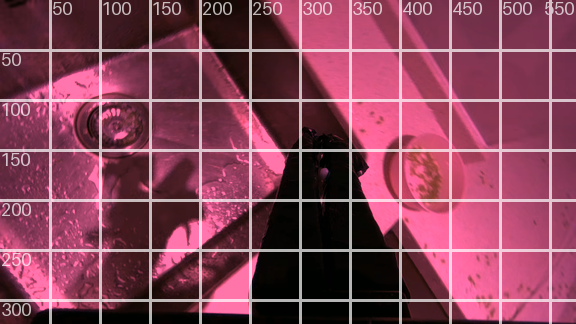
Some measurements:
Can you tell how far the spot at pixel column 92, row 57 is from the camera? roughly 0.491 m
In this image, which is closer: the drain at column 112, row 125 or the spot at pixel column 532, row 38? the spot at pixel column 532, row 38
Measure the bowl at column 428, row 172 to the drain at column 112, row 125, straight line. roughly 0.536 m
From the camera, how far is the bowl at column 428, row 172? roughly 0.462 m
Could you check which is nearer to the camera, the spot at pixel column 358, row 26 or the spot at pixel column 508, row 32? the spot at pixel column 508, row 32
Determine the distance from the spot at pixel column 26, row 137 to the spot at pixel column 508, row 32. roughly 0.718 m
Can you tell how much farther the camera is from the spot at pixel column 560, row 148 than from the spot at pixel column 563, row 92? roughly 0.283 m
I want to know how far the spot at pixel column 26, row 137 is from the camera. roughly 0.464 m
